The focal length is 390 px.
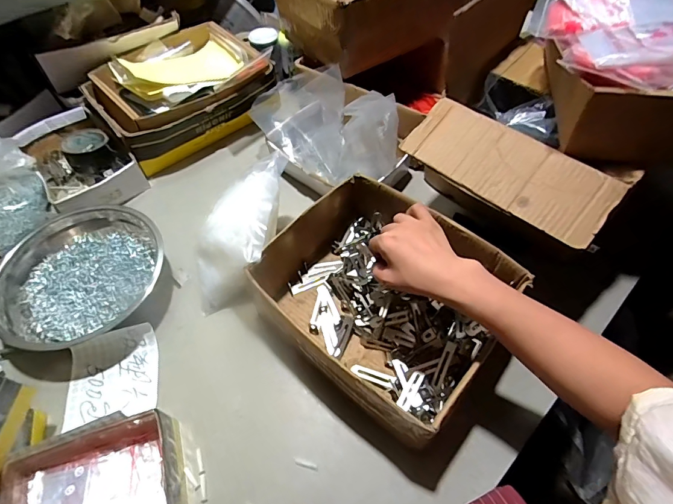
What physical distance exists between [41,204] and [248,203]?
1.408 feet

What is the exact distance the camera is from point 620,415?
1.173 feet

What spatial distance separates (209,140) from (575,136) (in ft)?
2.196

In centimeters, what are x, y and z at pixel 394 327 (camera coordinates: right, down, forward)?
(8.5, 11.0, 56.9)

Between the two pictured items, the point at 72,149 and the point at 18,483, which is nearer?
the point at 18,483

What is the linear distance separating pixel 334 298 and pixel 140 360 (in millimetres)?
305

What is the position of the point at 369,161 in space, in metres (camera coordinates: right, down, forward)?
(0.061, -0.166, 0.710)

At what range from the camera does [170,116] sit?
0.740 m

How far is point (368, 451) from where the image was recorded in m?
0.498

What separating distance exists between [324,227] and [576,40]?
0.430 m

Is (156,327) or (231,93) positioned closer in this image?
(156,327)

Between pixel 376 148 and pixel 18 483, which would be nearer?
pixel 18 483

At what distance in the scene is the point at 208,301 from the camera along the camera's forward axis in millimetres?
624

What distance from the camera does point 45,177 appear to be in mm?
764

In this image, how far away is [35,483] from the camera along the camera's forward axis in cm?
46.0

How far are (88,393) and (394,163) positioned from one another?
610mm

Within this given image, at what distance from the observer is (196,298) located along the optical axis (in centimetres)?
64.2

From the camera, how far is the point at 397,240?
0.440 m

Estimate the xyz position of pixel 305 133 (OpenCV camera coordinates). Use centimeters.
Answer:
(-6.2, -23.8, 78.1)

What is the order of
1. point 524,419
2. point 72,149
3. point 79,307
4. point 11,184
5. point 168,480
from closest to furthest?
point 168,480
point 524,419
point 79,307
point 11,184
point 72,149

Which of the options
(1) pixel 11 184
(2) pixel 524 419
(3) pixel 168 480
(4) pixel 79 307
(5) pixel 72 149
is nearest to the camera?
(3) pixel 168 480

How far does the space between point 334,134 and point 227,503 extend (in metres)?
0.597

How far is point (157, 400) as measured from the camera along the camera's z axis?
55.0 centimetres
